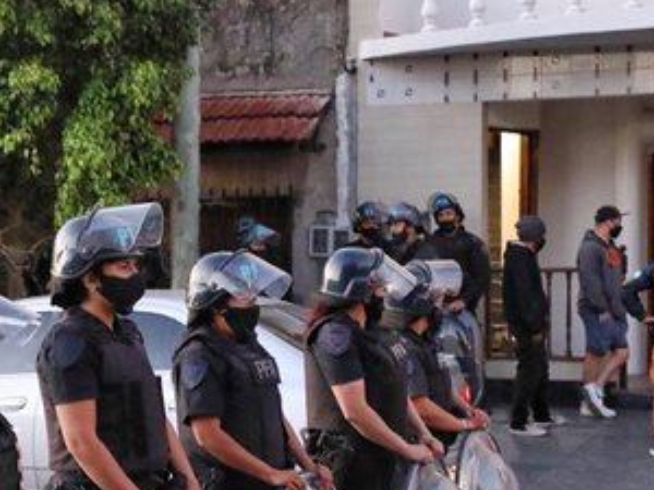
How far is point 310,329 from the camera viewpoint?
6295 millimetres

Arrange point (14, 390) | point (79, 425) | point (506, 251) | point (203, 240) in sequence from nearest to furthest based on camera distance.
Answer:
1. point (79, 425)
2. point (14, 390)
3. point (506, 251)
4. point (203, 240)

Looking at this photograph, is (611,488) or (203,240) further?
(203,240)

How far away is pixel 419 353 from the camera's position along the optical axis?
22.4 ft

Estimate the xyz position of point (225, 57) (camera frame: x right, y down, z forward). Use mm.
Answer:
(-983, -1811, 15775)

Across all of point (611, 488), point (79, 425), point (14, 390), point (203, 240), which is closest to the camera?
point (79, 425)

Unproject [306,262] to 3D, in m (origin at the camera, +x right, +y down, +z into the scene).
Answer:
(-0.19, 0.16, 15.09)

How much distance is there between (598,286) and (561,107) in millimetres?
3053

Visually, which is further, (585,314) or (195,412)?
(585,314)

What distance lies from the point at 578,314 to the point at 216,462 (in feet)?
29.1

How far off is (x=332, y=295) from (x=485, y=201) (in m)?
8.85

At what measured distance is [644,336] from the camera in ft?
50.1

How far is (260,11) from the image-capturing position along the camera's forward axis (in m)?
15.7

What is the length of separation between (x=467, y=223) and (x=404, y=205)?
298 cm

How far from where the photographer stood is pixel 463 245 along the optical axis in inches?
471

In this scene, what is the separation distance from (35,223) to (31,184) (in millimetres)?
470

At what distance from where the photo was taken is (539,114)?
15559 millimetres

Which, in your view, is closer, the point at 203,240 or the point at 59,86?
the point at 59,86

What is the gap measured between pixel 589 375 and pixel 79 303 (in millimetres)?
9060

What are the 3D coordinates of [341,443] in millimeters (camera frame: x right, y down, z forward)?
(53, 751, 6163)

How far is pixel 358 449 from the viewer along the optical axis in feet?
20.2

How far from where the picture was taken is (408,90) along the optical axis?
14772mm

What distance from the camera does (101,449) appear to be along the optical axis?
4631mm
